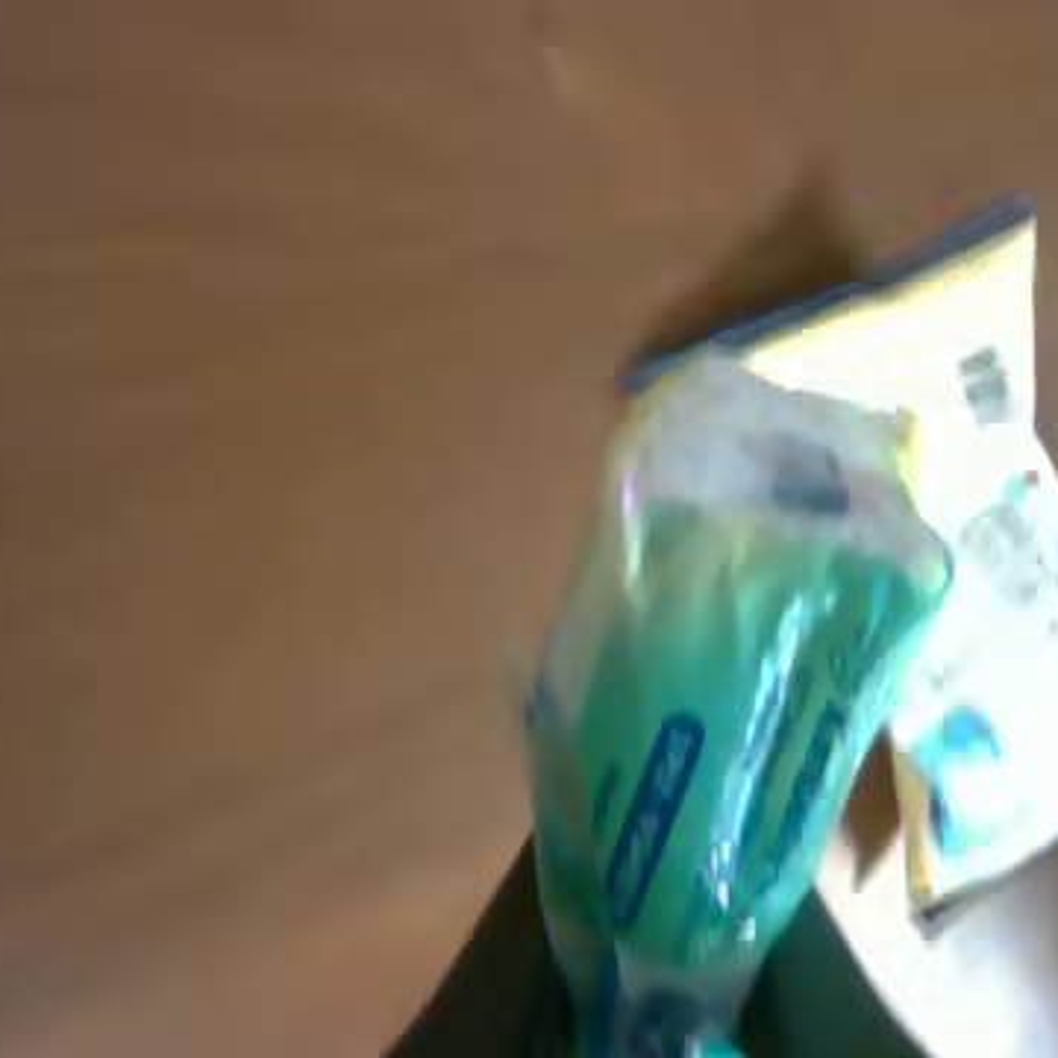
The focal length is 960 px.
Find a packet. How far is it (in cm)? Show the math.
Location: (762, 577)
Opposite edges: (543, 668), (853, 770)
Size in the image = sqrt((853 - 543)^2 + (770 - 668)^2) = 326 px
Physical size ≈ 2.5 cm
Distance from the camera = focal length * physical size / size in the image = 960 * 2.5 / 326 = 7.4 cm
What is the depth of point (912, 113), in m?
0.359
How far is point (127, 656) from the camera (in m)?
0.265
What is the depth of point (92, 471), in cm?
26.0
